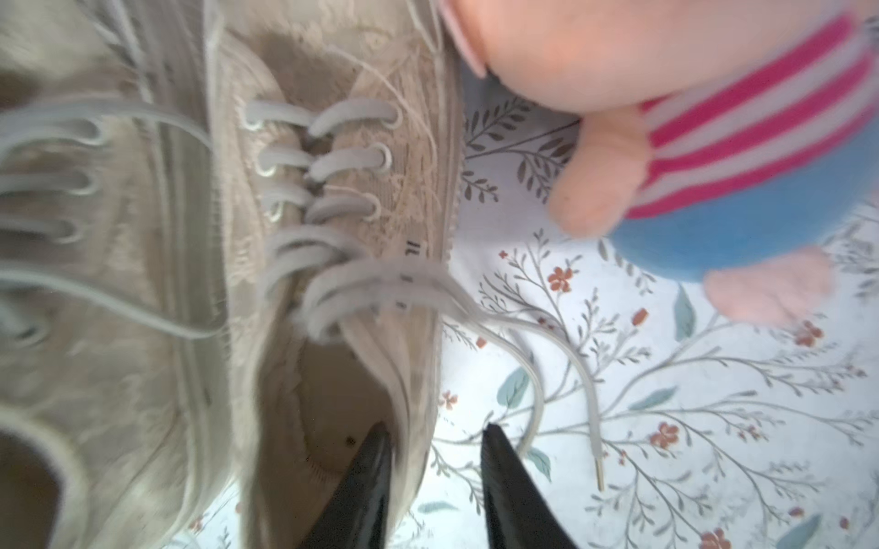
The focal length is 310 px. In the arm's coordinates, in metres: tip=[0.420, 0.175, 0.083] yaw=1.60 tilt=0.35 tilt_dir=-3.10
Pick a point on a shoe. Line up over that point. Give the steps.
Shoe: at (114, 385)
Going straight down, the gripper lands at: (438, 351)
Gap right in the image ≈ -0.106 m
Gap up in the image ≈ 0.014 m (measured parallel to the ground, though from here the point appears below the landing spot)
Image right, in the arm's axes = (cos(yaw), sin(yaw)) = (cos(1.60), sin(1.60)) = (-0.029, 1.000)
Image up, in the arm's axes = (-sin(yaw), cos(yaw)) = (-1.000, -0.029)
Move = gap right · image right + gap up · image up = -0.106 · (-0.029, 1.000) + 0.014 · (-1.000, -0.029) = (-0.011, -0.106) m
Target = tip + move = (0.420, 0.175) + (-0.011, -0.106) = (0.409, 0.069) m
Length of the move = √((-0.011)² + (-0.106)²) = 0.107 m
Lined up before moving (within 0.02 m)? 0.107 ≥ 0.02, so no
